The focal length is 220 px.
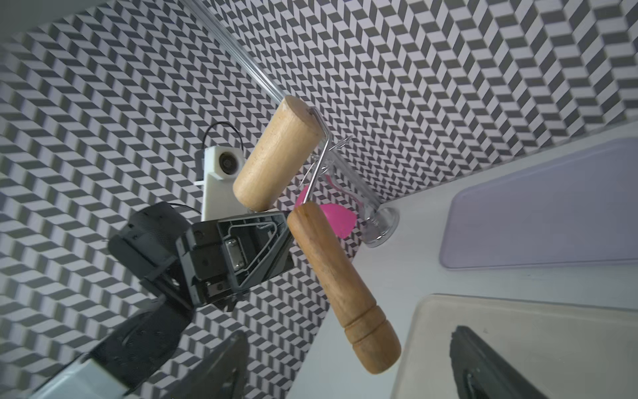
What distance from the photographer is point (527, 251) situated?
14.50 inches

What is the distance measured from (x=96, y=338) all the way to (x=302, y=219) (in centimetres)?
62.2

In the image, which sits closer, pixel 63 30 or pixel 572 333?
pixel 572 333

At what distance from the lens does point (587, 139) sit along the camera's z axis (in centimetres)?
43.1

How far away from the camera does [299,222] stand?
0.16 meters

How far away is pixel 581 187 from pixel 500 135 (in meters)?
0.18

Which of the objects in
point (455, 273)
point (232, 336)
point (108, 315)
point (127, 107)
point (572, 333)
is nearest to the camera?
point (232, 336)

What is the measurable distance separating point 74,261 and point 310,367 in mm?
564

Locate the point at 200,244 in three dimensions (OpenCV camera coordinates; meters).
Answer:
(-0.124, 0.034, 0.215)

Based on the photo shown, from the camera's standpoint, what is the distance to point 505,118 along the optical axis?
482 millimetres

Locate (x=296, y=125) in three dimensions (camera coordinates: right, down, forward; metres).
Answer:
(-0.024, -0.059, 0.171)

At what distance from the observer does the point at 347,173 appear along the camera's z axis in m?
0.81

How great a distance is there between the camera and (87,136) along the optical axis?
512 millimetres

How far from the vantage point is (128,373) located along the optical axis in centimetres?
24.5

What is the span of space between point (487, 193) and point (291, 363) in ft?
2.24

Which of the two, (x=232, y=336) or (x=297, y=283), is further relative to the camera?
(x=297, y=283)

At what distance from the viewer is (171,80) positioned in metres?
0.62

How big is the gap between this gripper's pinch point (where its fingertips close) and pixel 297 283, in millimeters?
657

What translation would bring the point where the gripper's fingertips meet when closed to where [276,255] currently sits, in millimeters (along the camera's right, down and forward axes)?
(-55, -7, 123)

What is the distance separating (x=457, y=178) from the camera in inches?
25.30

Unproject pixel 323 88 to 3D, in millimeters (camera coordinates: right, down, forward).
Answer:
(-14, -324, 656)

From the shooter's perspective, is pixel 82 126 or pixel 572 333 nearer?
pixel 572 333

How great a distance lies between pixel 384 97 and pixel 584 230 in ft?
1.49

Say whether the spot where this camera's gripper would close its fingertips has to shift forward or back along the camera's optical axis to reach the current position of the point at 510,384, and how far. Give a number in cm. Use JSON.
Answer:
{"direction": "back", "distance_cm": 3.1}

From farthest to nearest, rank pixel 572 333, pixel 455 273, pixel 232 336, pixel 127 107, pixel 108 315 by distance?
pixel 127 107, pixel 108 315, pixel 455 273, pixel 572 333, pixel 232 336

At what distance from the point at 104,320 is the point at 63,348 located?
0.07 m

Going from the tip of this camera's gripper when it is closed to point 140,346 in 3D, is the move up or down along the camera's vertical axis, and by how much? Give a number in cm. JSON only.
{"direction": "down", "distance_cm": 9.3}
